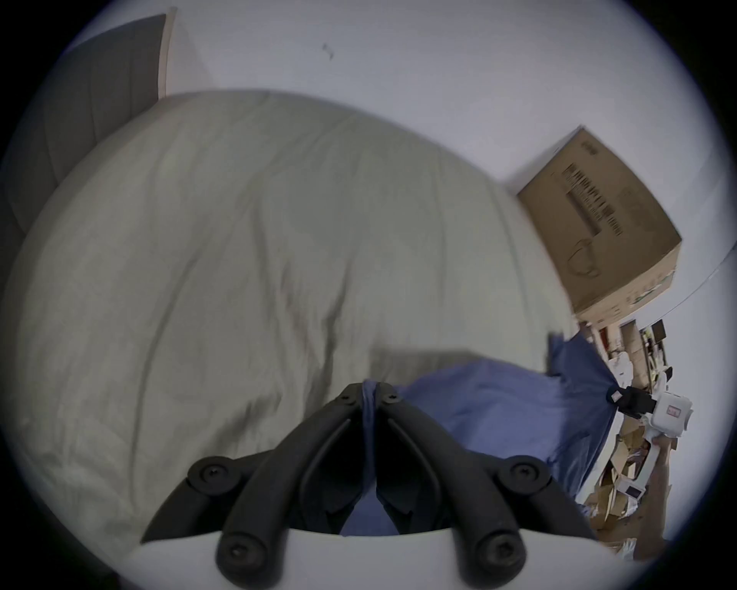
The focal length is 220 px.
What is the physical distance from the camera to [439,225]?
34.0 centimetres

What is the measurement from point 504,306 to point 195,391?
1.366 ft

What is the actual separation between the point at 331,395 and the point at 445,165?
0.61 meters

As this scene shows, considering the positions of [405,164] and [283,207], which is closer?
[283,207]

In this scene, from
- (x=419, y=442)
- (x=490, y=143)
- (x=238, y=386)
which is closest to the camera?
(x=419, y=442)

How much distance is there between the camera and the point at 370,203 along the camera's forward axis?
29.2 cm

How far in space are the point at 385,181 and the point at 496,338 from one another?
30.6cm

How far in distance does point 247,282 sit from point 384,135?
49.8 centimetres

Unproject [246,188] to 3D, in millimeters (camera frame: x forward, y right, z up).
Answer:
(222, -151, 134)

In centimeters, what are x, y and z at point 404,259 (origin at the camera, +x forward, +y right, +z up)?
(26.9, 4.4, 4.6)

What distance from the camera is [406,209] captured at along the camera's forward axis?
321 mm

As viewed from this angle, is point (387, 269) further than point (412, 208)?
No

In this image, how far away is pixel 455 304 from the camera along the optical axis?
27.2cm

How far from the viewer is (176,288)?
0.15m

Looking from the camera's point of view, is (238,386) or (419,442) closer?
(419,442)

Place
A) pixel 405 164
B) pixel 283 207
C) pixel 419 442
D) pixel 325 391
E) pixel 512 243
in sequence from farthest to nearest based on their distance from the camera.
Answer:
1. pixel 512 243
2. pixel 405 164
3. pixel 283 207
4. pixel 325 391
5. pixel 419 442

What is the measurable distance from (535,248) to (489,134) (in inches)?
17.63

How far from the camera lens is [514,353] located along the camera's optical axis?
11.20 inches

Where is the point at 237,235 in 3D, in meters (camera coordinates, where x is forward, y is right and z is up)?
(0.193, -0.135, 0.062)

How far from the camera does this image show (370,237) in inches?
10.30

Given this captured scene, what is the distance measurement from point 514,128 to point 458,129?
0.23 meters

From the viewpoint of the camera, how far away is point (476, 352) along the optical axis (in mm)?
252

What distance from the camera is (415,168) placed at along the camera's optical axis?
1.358 ft
